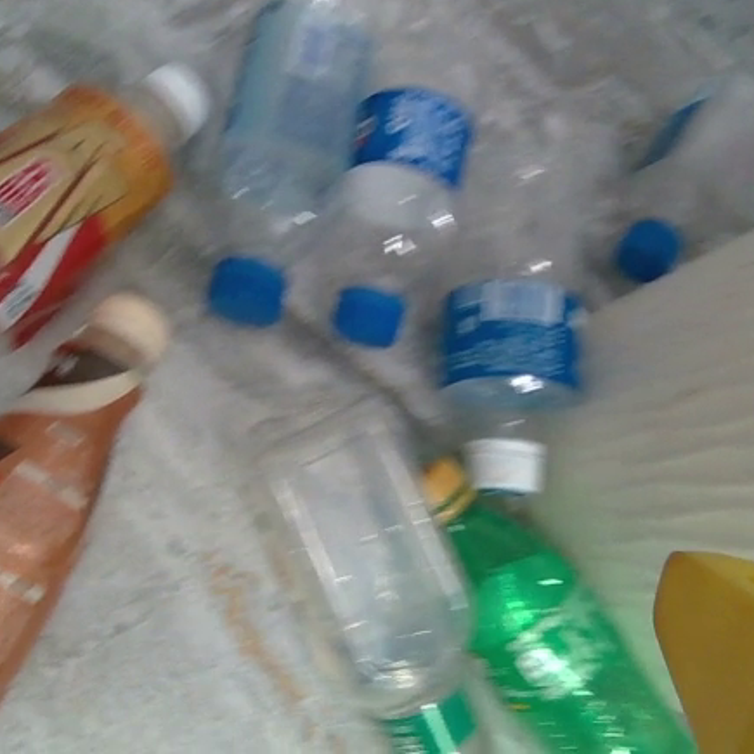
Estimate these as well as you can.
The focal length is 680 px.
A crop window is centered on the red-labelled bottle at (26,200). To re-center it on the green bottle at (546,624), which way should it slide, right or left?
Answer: right
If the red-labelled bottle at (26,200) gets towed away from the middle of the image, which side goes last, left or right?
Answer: right
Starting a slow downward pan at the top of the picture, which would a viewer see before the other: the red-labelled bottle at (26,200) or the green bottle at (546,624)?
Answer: the red-labelled bottle
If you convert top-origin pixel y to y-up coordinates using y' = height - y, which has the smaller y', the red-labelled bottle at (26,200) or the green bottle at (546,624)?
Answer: the green bottle
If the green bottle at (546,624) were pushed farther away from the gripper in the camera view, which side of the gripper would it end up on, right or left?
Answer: right
